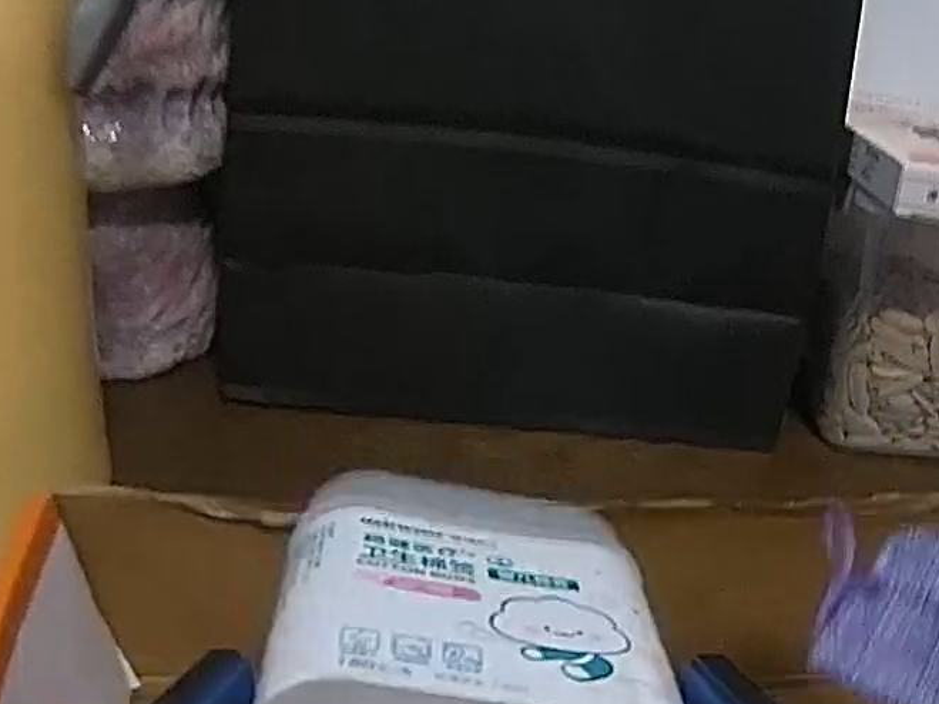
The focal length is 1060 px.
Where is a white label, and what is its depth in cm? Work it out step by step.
Location: (398, 602)
Edges: (279, 602), (654, 631)
Size in the image = sqrt((654 - 279)^2 + (631 - 602)^2) = 376 px
True size: about 5.3 cm
Distance = focal length * true size / size in the image = 1060 * 5.3 / 376 = 14.9 cm
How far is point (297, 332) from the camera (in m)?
0.453
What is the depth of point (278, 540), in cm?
27.4
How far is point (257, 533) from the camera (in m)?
0.273
